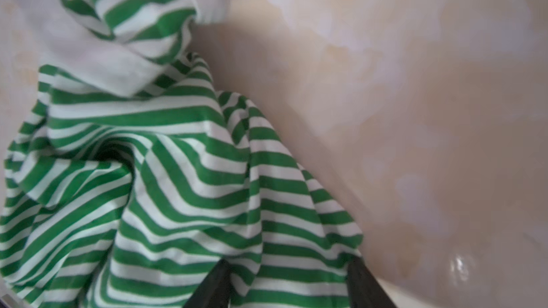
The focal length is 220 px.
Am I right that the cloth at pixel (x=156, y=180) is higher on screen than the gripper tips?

Yes.

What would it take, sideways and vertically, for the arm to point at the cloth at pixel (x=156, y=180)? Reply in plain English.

To aim the arm at the cloth at pixel (x=156, y=180), jog it 5.1 centimeters to the left and 3.4 centimeters up.

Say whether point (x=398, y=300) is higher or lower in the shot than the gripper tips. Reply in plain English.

In the shot, point (x=398, y=300) appears lower than the gripper tips.

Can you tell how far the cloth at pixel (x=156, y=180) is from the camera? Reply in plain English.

The estimated depth of the cloth at pixel (x=156, y=180) from the camera is 9.0 centimeters.

